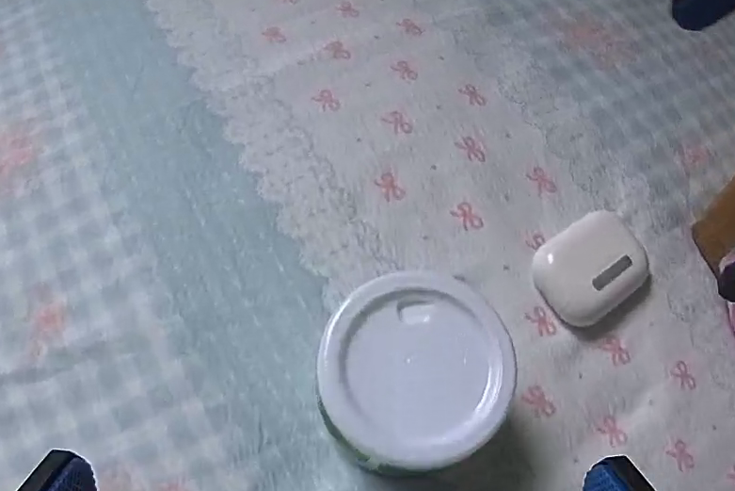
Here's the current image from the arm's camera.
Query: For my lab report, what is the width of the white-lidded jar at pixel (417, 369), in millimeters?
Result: 72 millimeters.
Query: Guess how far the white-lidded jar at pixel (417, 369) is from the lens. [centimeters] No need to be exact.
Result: 20 centimeters.
